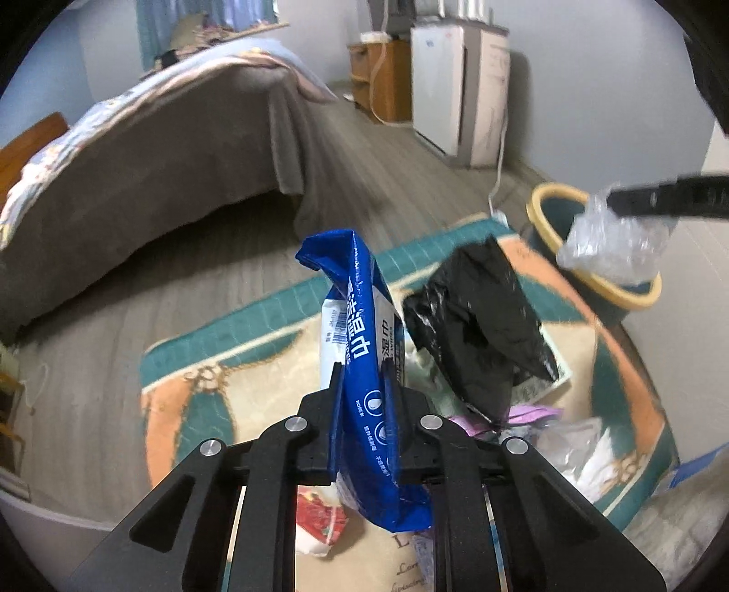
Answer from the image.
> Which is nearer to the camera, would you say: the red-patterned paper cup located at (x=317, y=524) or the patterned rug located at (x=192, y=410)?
The red-patterned paper cup
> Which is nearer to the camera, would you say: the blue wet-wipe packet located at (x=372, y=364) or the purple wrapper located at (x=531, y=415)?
The blue wet-wipe packet
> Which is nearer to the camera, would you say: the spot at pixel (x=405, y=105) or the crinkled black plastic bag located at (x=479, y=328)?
The crinkled black plastic bag located at (x=479, y=328)
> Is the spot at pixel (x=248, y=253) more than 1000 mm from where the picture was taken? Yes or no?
No
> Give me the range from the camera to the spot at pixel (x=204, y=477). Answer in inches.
1.9 in
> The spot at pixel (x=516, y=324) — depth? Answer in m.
0.175 m
